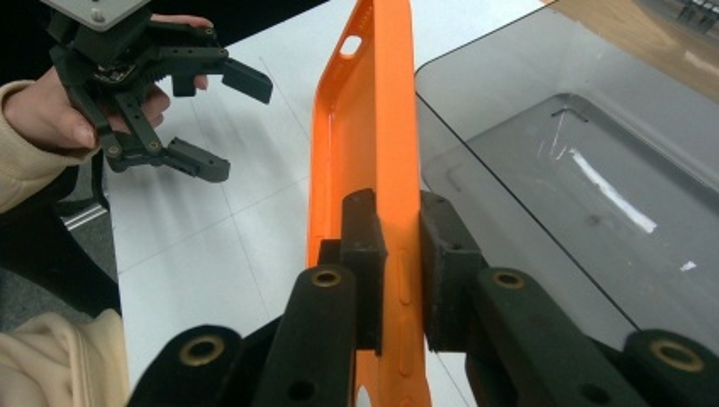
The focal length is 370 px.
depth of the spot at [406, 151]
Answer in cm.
Its depth is about 9.3 centimeters.

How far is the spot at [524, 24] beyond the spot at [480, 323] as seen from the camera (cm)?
17.5 centimeters more distance.

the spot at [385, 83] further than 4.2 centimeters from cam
Yes.

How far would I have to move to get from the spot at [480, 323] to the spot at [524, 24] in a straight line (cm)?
Approximately 24.3 centimeters.

